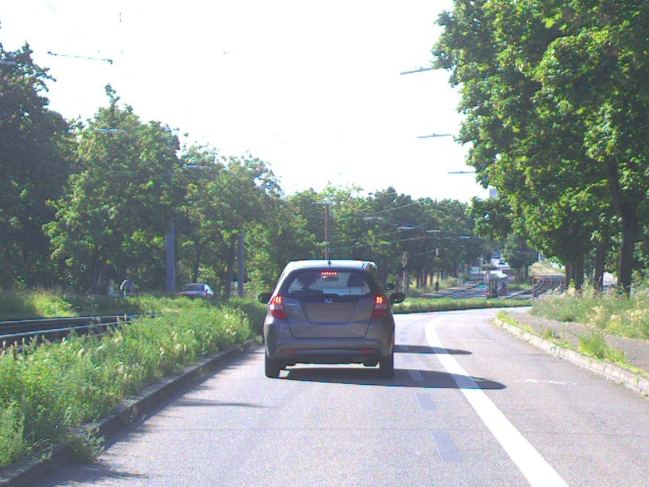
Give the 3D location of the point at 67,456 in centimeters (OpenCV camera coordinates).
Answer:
(-173, 143, 1530)

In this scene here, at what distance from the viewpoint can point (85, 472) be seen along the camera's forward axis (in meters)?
15.9

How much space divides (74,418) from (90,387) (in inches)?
91.7

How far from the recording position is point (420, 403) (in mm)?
23463

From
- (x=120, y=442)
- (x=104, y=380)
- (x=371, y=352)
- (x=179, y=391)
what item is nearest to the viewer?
(x=120, y=442)

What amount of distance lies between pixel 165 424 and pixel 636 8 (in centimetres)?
1049

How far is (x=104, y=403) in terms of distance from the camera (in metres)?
19.0

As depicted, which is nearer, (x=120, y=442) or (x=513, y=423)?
(x=120, y=442)

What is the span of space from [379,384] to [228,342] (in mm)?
6913

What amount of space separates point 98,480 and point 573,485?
10.5 feet

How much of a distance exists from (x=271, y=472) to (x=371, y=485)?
1096 mm

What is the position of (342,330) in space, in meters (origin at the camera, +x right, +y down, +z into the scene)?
(0.22, 1.07, 28.09)

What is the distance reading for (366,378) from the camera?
28508 millimetres

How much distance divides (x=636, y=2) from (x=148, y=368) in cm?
927

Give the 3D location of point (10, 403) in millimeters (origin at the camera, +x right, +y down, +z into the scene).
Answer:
(-2239, 1136, 16222)

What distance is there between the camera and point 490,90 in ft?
201

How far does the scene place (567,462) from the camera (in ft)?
55.2

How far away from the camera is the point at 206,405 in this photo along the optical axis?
23051mm

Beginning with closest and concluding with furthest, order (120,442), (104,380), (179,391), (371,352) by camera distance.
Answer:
(120,442)
(104,380)
(179,391)
(371,352)

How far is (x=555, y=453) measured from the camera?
696 inches

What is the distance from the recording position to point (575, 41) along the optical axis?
99.3 feet

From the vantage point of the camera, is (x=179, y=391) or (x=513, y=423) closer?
(x=513, y=423)
